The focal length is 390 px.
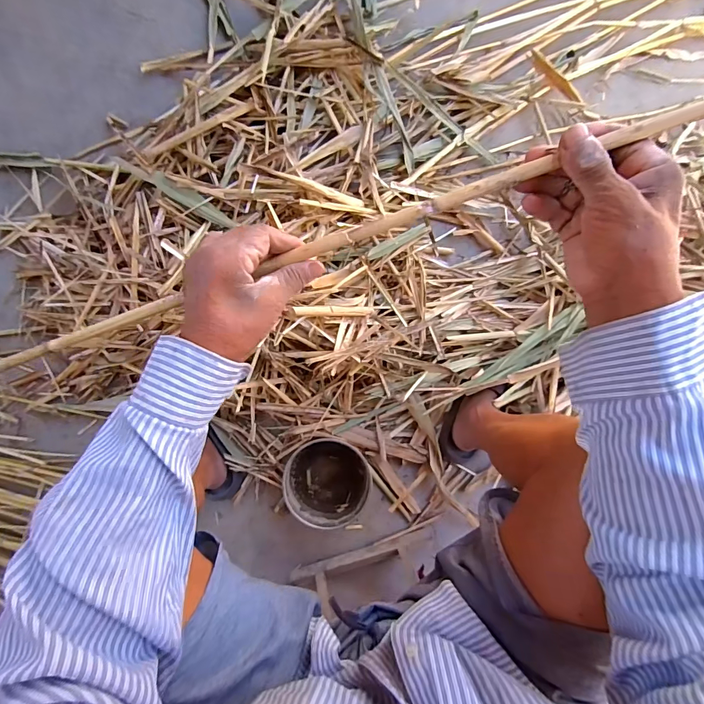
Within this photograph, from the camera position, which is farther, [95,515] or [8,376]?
[8,376]

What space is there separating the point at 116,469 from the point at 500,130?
94.8 centimetres

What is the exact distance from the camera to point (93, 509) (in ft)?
0.832

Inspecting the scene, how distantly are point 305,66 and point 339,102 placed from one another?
96mm

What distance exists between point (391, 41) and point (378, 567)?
109.2 centimetres

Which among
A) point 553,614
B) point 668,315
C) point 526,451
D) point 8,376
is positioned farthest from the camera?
point 8,376

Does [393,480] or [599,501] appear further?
[393,480]

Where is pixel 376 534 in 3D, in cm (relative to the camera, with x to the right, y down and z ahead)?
(4.8, 36.4, 76.9)

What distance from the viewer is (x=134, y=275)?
65.9cm

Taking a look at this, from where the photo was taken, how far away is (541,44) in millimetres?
850

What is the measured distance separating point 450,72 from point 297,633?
3.238 feet

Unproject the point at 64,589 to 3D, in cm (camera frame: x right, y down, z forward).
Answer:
(-17.8, 14.8, 23.6)

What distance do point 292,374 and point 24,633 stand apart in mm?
509

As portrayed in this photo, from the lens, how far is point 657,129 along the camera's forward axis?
0.866ft

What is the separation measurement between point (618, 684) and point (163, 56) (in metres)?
1.151

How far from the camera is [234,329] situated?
280mm

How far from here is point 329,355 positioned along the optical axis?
2.102 ft

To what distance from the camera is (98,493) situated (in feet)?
0.840

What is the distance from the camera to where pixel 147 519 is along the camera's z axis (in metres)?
0.268

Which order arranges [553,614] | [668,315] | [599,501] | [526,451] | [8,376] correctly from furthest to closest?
[8,376] → [526,451] → [553,614] → [599,501] → [668,315]

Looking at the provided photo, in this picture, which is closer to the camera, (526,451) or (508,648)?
(508,648)

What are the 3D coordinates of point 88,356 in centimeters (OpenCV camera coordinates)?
(-47.1, 0.8, 68.3)

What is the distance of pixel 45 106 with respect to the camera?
31.39 inches
